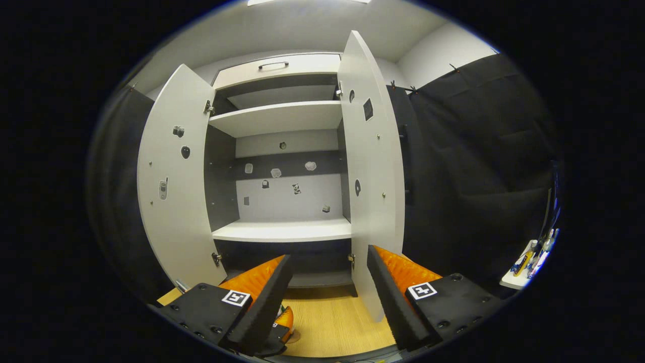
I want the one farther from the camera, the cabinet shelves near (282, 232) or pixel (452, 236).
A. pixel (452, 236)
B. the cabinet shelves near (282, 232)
A
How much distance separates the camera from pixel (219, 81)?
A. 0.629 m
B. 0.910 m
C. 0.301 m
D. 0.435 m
D
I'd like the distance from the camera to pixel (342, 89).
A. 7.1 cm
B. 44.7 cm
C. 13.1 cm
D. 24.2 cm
B
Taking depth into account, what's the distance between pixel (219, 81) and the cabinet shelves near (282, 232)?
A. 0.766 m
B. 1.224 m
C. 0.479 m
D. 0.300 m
A
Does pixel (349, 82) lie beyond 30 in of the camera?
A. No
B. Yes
A
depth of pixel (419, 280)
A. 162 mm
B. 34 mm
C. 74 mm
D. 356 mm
C
